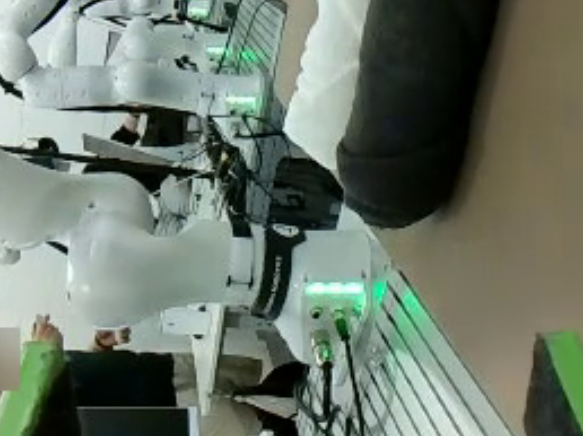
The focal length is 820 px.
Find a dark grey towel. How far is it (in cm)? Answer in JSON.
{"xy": [421, 53], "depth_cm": 50.5}
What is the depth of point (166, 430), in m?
1.357
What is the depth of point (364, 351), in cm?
105.2
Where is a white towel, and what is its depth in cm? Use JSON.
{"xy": [333, 30], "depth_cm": 66.4}
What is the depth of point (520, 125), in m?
0.470
